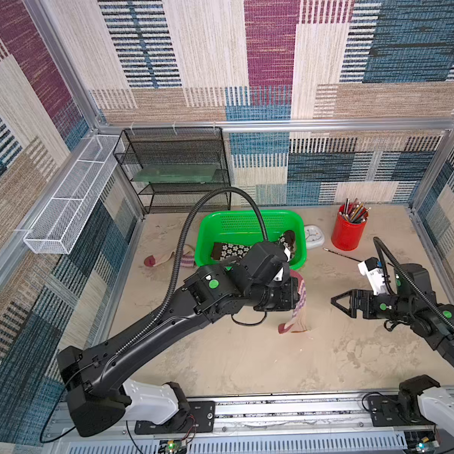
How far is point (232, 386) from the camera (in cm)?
79.6
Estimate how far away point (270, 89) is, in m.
0.878
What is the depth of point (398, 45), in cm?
79.0
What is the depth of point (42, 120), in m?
0.734
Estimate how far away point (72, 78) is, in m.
0.814
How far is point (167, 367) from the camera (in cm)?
82.8
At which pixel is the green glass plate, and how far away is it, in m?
(144, 173), 1.028 m
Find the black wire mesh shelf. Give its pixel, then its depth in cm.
(171, 170), 108.1 cm
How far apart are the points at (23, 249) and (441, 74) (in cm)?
119.2
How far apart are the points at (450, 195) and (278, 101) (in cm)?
70.1
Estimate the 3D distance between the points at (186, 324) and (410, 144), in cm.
101.6
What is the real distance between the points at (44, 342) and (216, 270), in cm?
59.1
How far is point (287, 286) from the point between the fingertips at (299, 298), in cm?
10.6
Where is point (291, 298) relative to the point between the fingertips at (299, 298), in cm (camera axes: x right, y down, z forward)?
-2.8, -2.2, -10.2
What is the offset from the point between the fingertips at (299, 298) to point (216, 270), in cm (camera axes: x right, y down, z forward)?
-15.7, -8.9, -19.7
